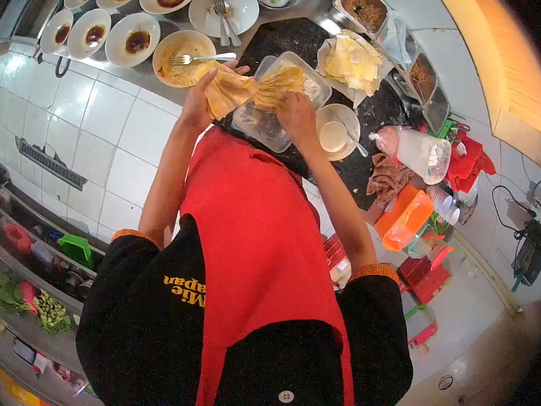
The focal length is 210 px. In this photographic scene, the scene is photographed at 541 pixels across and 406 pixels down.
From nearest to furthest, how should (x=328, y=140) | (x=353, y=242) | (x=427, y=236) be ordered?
(x=353, y=242) → (x=328, y=140) → (x=427, y=236)

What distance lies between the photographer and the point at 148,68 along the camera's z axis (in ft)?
1.293

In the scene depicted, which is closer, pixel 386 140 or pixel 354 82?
pixel 354 82

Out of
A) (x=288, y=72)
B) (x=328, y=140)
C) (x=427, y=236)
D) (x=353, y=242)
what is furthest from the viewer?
(x=427, y=236)

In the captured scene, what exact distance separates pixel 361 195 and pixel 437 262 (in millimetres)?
765

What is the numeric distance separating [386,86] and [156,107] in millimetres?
1340

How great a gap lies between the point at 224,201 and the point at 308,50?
0.497 m

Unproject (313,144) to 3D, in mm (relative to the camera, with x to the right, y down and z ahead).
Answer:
(101, -134, 464)

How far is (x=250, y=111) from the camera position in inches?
20.83

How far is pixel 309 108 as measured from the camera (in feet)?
1.480

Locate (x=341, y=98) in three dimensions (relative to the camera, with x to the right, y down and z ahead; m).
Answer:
(0.225, -0.318, 0.558)

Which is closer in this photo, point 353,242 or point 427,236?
point 353,242

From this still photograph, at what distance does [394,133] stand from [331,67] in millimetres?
337

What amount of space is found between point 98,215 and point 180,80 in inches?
67.53

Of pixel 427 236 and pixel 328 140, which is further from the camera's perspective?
pixel 427 236

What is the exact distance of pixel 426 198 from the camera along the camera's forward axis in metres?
0.707

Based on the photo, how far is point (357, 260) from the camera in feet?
1.336

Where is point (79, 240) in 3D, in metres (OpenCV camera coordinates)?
(-1.551, 0.312, 1.148)

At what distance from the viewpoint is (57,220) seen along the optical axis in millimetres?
1253

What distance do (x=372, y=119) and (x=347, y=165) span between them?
188mm

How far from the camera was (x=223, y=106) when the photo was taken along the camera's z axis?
1.254 feet

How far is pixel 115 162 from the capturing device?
4.111ft

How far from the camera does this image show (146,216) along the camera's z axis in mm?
360
